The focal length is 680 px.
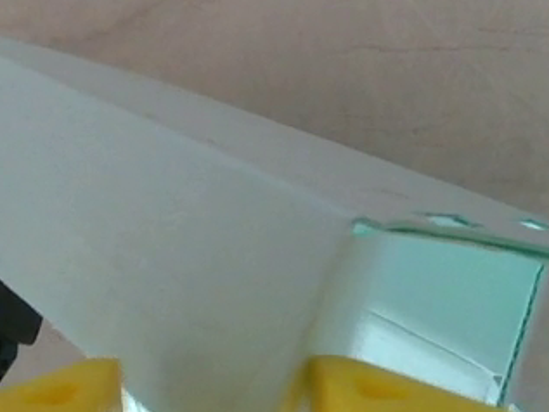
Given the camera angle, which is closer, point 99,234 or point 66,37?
point 99,234

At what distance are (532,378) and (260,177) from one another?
219mm

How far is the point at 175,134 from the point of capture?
0.101 meters

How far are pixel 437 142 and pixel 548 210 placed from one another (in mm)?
46

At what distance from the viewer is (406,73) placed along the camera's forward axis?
262mm

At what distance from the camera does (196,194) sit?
0.098 meters

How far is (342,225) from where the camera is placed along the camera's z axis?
0.085 meters

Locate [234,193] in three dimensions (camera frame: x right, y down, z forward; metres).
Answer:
(-0.006, -0.002, 0.094)

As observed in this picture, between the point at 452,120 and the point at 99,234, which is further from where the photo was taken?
the point at 452,120

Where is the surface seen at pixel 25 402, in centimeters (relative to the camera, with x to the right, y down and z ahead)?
(-2.8, 2.2, 7.7)

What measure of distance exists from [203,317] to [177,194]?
18 mm

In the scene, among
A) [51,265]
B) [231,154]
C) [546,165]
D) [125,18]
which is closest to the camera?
[231,154]

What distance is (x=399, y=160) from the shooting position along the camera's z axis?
0.271 metres

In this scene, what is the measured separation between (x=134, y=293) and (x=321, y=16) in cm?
18.8

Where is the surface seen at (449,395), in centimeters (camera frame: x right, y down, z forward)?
(1.9, 2.1, 8.2)

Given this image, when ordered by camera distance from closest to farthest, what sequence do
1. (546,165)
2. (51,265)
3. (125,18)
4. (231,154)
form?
(231,154) → (51,265) → (546,165) → (125,18)

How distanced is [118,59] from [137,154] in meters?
0.206

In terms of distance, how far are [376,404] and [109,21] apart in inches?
9.97

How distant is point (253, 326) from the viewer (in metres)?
0.092

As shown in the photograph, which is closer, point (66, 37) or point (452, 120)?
point (452, 120)

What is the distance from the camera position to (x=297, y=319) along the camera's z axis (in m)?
0.088

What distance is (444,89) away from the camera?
0.259 m

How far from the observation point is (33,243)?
12.0 centimetres
